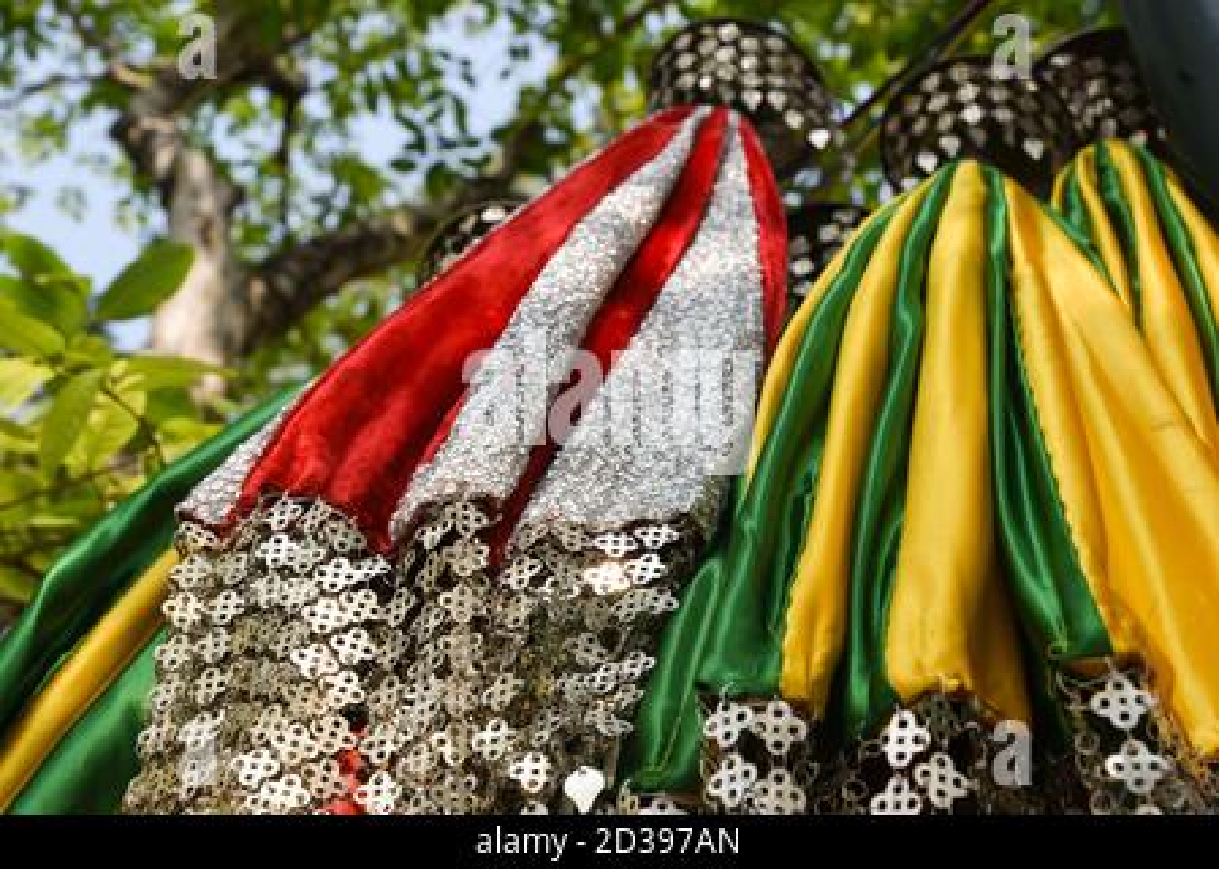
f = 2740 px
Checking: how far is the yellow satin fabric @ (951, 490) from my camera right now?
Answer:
1346 millimeters
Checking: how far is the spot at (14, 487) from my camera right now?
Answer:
2059 millimeters
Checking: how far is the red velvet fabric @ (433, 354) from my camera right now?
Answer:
1569 millimeters
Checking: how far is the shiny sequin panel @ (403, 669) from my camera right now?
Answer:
1399 millimeters
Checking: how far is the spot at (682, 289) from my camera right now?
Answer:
1664 millimeters
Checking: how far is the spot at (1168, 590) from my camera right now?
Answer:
1280 millimeters
